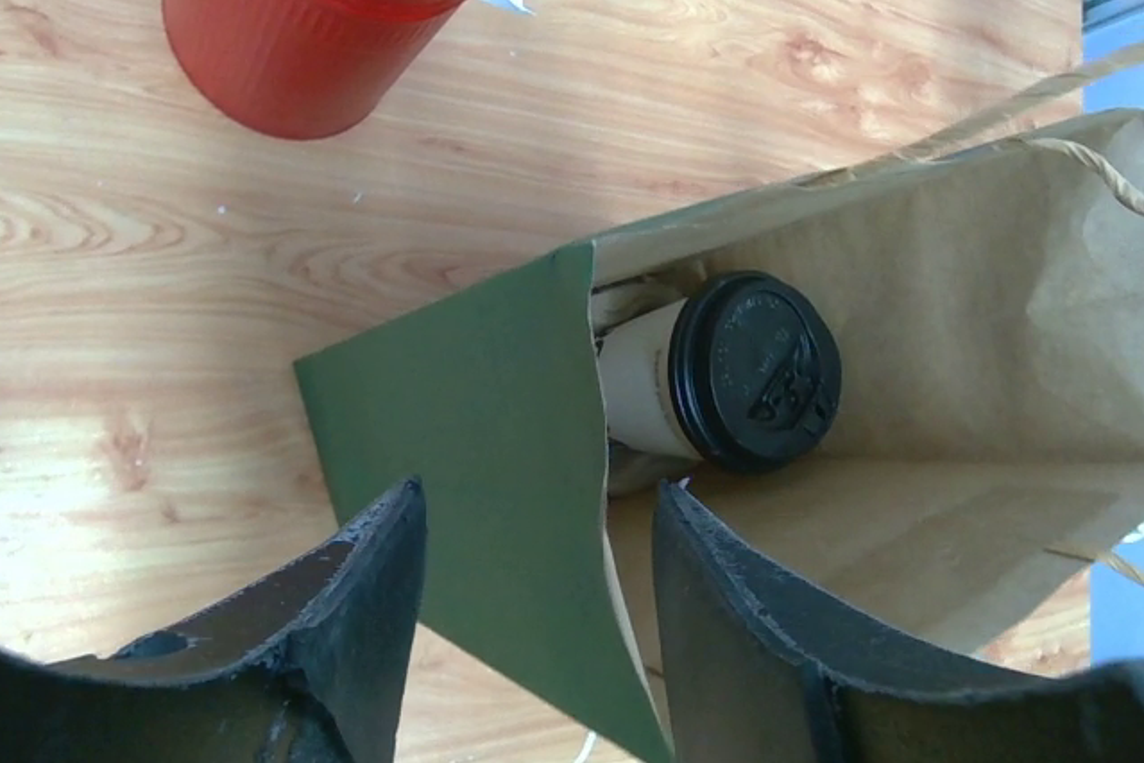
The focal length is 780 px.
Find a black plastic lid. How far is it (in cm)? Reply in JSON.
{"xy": [756, 366], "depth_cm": 32.8}
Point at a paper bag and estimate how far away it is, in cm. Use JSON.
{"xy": [992, 285], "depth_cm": 27.9}
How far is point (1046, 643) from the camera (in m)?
0.674
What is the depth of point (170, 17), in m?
0.329
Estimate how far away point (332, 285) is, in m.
0.379
